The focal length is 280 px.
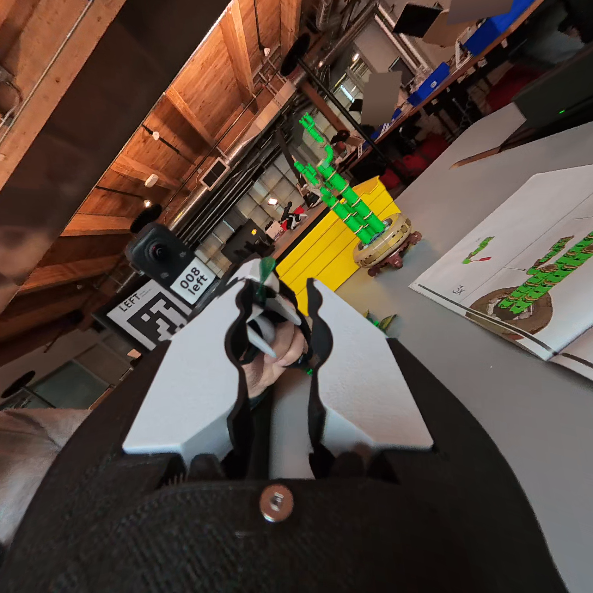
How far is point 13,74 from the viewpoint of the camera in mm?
2341

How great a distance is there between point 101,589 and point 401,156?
448.5 cm

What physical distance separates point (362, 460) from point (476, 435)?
0.028m

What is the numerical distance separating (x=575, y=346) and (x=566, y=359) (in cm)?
1.2

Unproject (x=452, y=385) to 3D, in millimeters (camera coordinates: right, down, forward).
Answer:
(112, 65, 211)

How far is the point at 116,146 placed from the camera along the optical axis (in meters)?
2.550

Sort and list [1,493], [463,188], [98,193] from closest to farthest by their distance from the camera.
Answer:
[1,493] < [463,188] < [98,193]

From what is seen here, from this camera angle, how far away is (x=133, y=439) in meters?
0.061

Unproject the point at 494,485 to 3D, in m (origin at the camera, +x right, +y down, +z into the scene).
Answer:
(0.039, 0.038, 0.057)

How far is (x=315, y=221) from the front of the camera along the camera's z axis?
1801 millimetres

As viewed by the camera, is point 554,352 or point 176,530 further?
point 554,352

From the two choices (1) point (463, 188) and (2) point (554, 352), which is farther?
(1) point (463, 188)

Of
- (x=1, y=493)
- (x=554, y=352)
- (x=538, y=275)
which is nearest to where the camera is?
(x=554, y=352)

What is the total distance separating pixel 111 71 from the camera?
2.402 m

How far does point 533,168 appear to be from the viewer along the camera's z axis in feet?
1.152

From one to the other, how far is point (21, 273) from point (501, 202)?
392.7 cm

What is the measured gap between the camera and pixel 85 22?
7.570 feet

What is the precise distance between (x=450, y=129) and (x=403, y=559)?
4912 millimetres

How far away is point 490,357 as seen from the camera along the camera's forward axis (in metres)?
0.206

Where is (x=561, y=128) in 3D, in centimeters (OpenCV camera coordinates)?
(32.9, -20.9, 38.3)

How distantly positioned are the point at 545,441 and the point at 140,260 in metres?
0.302

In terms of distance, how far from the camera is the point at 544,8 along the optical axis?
1630 mm
